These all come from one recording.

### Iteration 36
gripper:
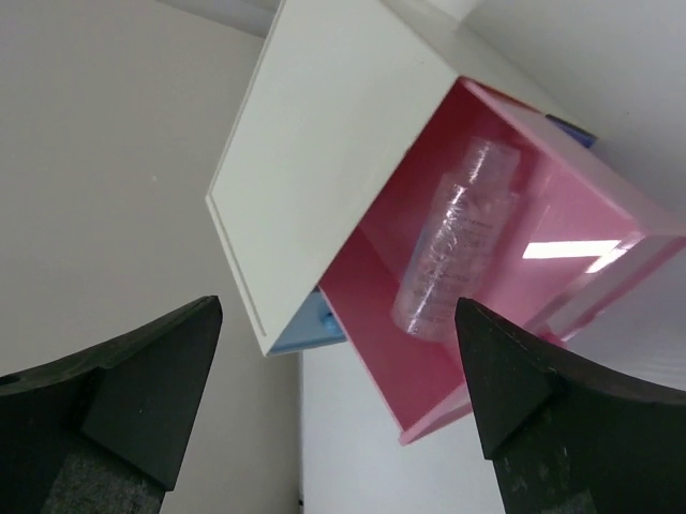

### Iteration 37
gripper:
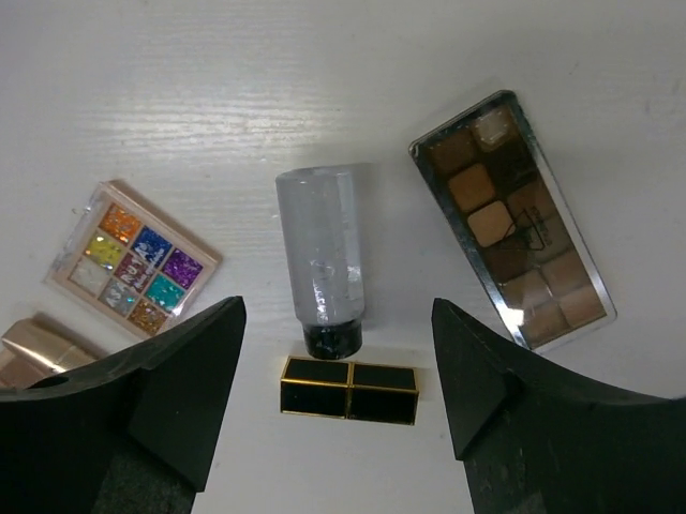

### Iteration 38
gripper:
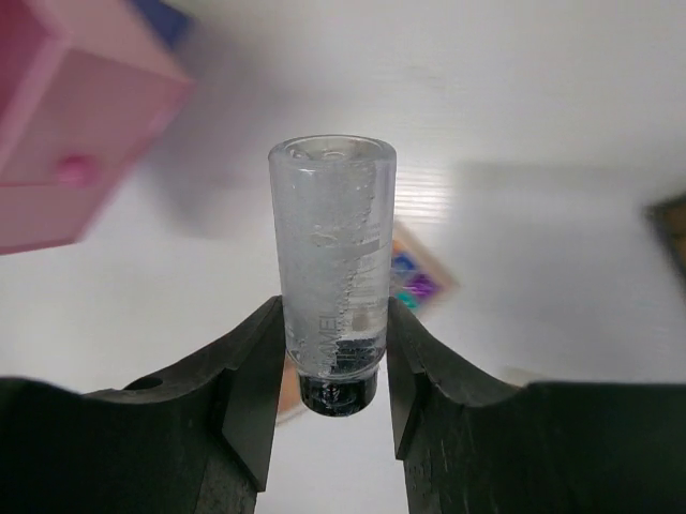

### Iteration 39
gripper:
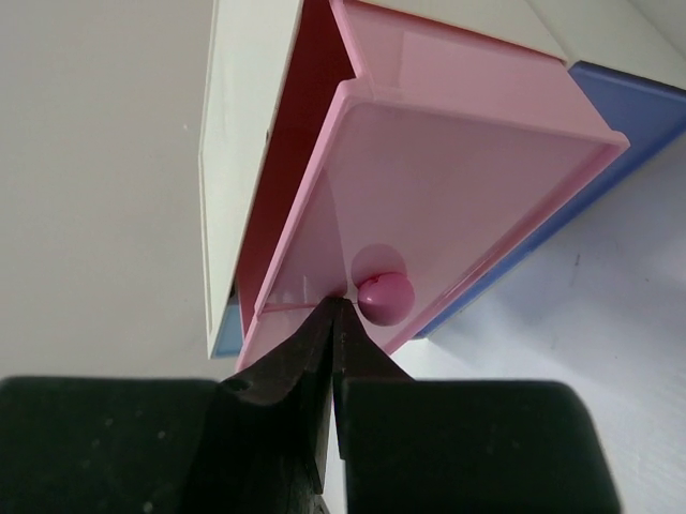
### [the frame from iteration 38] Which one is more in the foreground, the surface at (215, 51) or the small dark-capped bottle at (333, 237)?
the small dark-capped bottle at (333, 237)

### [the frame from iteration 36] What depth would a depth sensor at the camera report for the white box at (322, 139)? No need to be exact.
252 mm

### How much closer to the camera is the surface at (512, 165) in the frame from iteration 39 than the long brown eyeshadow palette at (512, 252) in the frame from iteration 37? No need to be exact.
110 mm

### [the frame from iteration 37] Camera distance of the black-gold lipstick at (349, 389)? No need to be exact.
227 mm

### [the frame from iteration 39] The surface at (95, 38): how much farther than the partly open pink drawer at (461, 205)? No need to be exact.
307 mm

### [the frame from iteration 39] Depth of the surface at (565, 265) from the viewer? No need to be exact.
212 mm

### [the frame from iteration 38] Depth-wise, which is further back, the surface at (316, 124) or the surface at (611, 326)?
the surface at (316, 124)

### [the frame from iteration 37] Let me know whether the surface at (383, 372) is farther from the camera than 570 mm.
no

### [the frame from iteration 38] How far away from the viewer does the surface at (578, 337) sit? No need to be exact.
256 mm

